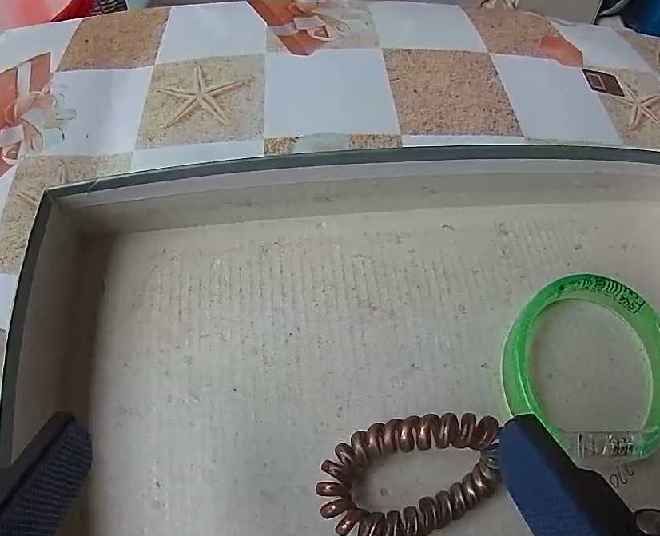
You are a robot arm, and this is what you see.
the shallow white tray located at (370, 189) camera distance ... 7.4 inches
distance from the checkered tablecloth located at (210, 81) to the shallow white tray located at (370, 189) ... 4.5 inches
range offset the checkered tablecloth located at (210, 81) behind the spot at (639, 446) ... 4.0 inches
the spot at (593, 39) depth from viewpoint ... 10.9 inches
